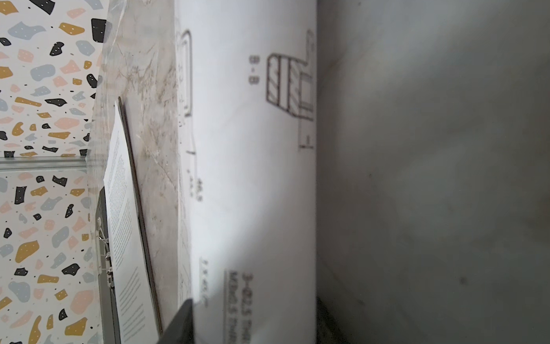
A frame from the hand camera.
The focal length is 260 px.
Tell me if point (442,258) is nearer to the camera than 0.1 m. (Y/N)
Y
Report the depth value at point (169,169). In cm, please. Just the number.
21.0
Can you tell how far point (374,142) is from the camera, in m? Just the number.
0.080
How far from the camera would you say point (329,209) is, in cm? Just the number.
9.3
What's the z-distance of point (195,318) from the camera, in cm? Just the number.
7.2
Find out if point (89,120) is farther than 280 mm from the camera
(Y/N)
Y
